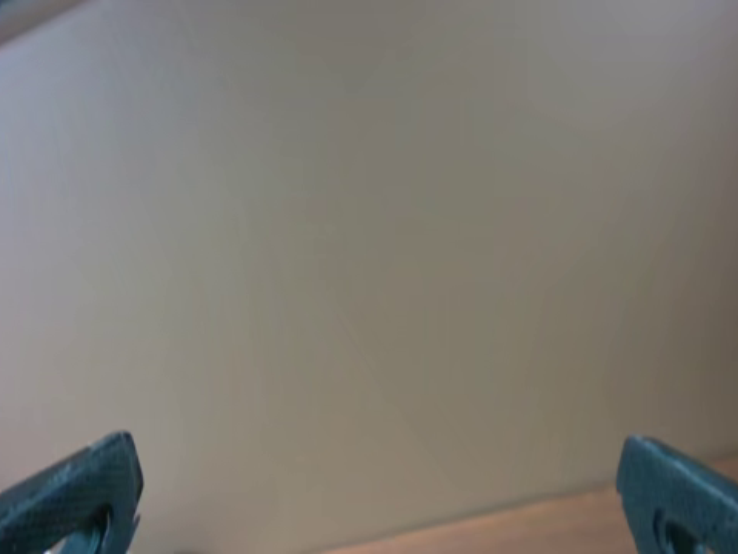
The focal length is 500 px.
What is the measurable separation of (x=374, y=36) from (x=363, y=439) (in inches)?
18.97

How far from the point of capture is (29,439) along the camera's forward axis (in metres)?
0.745

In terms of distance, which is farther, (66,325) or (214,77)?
(66,325)

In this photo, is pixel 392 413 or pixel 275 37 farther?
pixel 392 413

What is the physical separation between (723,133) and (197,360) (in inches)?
26.17

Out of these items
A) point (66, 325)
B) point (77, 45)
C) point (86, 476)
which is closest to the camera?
point (86, 476)

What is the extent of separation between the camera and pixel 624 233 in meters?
0.531

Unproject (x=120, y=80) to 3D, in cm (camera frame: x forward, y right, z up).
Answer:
(59.8, -29.3, 23.2)

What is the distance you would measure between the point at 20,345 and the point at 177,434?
0.831 ft

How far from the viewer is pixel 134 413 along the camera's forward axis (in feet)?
2.299

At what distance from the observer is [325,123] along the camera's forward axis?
1.850 feet

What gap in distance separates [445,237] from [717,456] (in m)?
0.414

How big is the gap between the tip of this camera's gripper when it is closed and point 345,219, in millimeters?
501

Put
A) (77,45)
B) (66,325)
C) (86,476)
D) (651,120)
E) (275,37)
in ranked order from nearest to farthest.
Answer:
1. (86,476)
2. (651,120)
3. (275,37)
4. (77,45)
5. (66,325)

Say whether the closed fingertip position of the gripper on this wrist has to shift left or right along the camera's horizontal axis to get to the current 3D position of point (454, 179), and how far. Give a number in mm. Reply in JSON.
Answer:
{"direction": "right", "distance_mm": 92}

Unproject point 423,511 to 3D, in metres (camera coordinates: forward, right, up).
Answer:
(0.655, 0.073, -0.310)

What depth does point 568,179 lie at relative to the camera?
530 mm

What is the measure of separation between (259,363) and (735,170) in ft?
1.927

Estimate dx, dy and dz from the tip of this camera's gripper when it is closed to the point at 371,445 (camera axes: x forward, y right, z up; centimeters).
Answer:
(55.2, 0.0, -18.4)

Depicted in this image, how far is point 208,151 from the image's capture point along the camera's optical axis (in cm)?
59.7

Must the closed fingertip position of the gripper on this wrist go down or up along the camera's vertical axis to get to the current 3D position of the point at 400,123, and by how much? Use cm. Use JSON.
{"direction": "up", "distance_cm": 20.3}

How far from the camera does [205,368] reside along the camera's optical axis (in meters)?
0.664

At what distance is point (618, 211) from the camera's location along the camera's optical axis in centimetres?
52.8

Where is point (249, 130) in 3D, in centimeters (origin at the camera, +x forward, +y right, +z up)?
(58.1, -13.7, 17.0)

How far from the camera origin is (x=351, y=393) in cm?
63.4

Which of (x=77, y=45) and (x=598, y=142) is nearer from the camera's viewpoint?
(x=598, y=142)

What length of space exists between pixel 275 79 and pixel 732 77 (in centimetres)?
47.7
